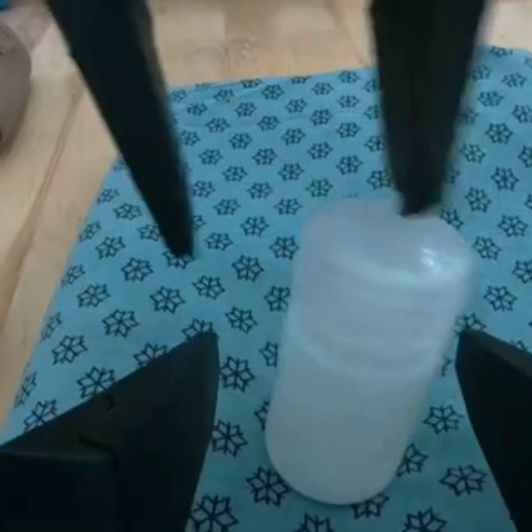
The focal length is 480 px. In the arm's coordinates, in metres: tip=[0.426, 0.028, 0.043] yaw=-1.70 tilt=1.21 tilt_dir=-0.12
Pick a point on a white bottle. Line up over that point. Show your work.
White bottle: at (382, 281)
Where the gripper would land: (338, 352)
Error right in the image ~ 0.005 m
Error up in the image ~ -0.013 m (measured in the arm's xy plane; from this camera angle, the point appears above the landing spot)
Image right, in the arm's axes = (cos(yaw), sin(yaw)) = (cos(-1.70), sin(-1.70)) = (-0.129, -0.992)
Image up, in the arm's axes = (-sin(yaw), cos(yaw)) = (0.992, -0.129)
Move = error right * image right + error up * image up = 0.005 * (-0.129, -0.992) + (-0.013) * (0.992, -0.129) = (-0.014, -0.003) m
New position = tip + move = (0.426, 0.028) + (-0.014, -0.003) = (0.412, 0.025) m
Length of the move = sqrt((-0.014)**2 + (-0.003)**2) = 0.014 m
Already lined up (within 0.02 m)? 0.014 < 0.02, so yes
